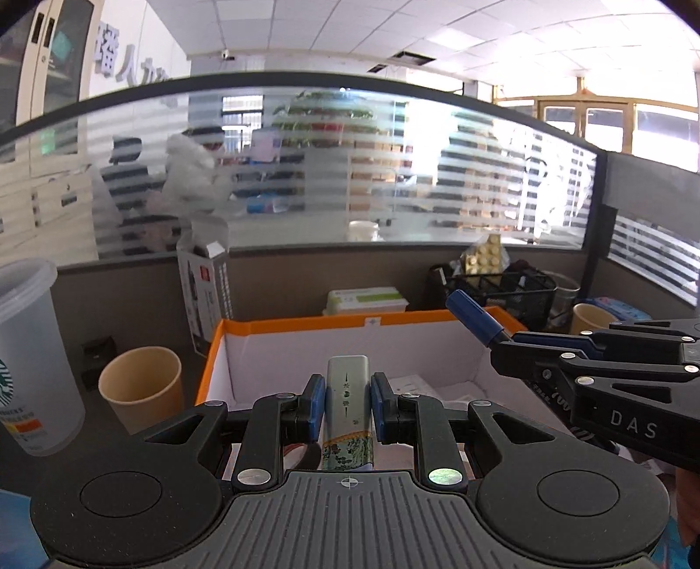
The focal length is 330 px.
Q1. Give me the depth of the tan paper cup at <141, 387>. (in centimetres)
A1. That's 24.8 centimetres.

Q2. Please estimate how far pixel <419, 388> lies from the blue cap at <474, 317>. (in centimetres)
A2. I'd say 16.1 centimetres.

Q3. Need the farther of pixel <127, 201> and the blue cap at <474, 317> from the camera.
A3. Pixel <127, 201>, by depth.

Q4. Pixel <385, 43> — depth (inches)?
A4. 129.6 inches.

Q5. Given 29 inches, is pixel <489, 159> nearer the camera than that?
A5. Yes.

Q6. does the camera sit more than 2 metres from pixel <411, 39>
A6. Yes.

